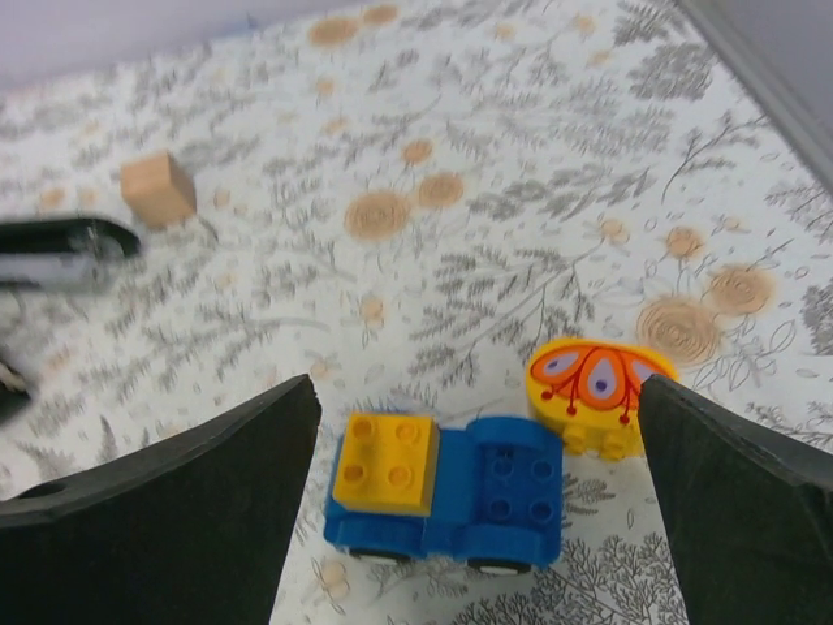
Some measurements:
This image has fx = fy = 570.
The real-world width of the block at pixel x=158, y=185 is close to 3.9 cm.
Seen from the camera, the blue toy car at pixel x=491, y=524 lies at a depth of 21.8 cm.
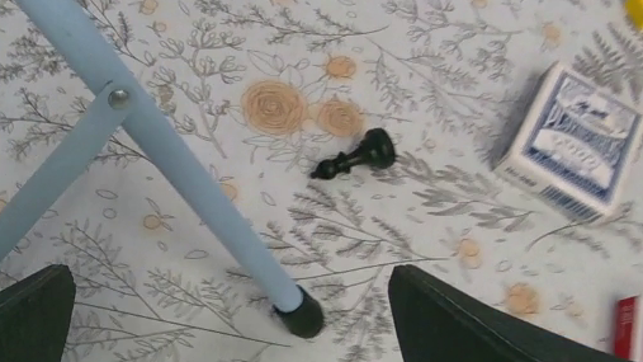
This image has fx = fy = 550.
The real-world width of the small box at pixel x=566, y=160 is close to 6.5 cm.
Seen from the camera, the small box at pixel x=566, y=160 lies at a depth of 31.3 cm.
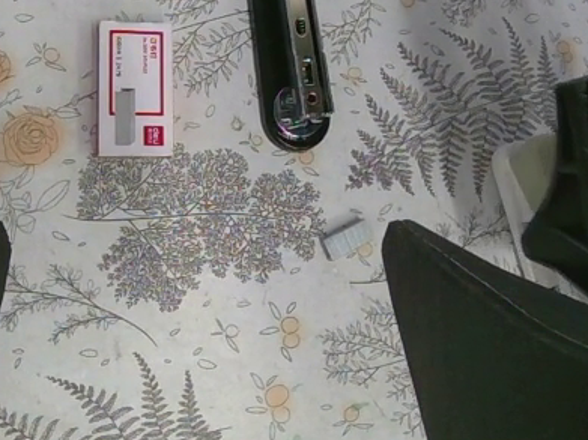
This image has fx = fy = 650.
The real-world width of the small red-and-white box at pixel x=137, y=96 is close to 3.6 cm.
Seen from the camera, the small red-and-white box at pixel x=137, y=96 lies at a depth of 32.0 cm.
